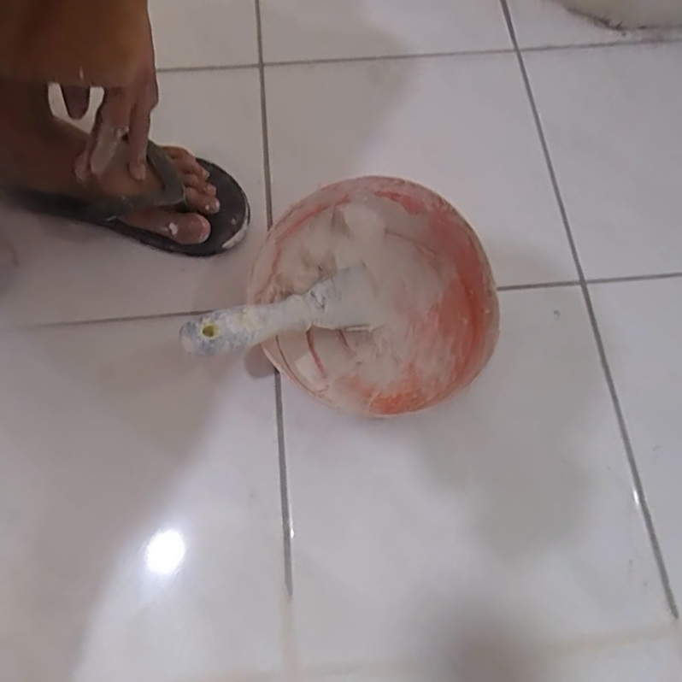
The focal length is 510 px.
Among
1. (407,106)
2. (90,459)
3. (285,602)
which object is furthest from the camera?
(407,106)

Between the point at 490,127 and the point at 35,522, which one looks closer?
the point at 35,522

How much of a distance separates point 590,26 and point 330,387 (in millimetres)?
539

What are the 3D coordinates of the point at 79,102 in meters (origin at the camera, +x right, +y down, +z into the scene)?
(-0.217, -0.198, 0.419)

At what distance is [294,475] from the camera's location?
16.89 inches

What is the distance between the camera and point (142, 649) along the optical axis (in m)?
0.387

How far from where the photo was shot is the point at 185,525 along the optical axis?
1.387 feet

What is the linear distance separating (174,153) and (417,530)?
41.7 centimetres

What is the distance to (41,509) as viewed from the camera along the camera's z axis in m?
0.423

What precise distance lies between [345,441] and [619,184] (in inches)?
17.91

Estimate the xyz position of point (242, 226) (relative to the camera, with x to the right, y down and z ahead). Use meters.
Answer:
(-0.095, -0.110, 0.488)

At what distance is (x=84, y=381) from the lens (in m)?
0.457

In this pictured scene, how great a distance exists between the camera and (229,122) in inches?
21.58

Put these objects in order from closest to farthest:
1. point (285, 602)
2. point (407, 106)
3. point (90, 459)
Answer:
1. point (285, 602)
2. point (90, 459)
3. point (407, 106)

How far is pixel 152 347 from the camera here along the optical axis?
1.527 feet

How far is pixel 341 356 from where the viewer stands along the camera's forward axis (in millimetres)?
458

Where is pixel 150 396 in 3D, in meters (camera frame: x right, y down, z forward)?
(-0.171, 0.050, 0.455)

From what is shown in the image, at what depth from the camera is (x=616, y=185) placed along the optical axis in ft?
1.974

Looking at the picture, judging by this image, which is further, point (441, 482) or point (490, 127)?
point (490, 127)

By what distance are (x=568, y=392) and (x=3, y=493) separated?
49.5cm

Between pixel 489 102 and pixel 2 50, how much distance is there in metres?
0.463

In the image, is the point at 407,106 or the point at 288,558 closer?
the point at 288,558

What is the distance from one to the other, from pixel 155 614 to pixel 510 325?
0.396m
